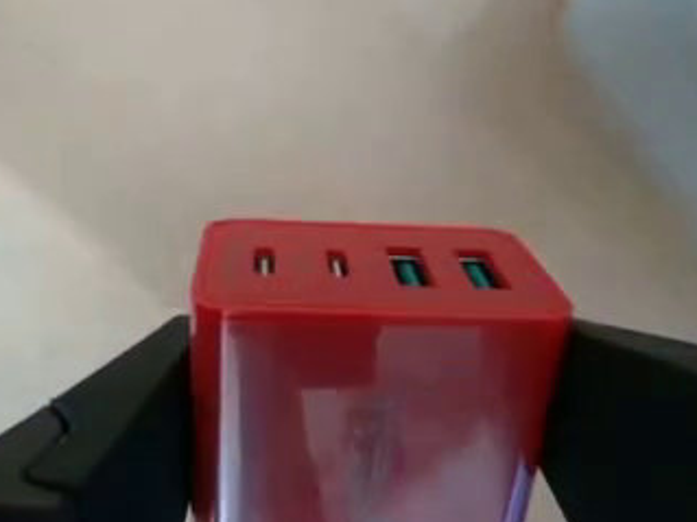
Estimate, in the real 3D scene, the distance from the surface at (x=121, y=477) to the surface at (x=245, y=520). ~0.027 m
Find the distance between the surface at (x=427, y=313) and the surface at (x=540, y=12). ~0.121 m
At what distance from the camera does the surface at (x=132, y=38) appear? ~0.170 m
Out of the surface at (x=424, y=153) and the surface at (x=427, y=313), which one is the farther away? The surface at (x=424, y=153)
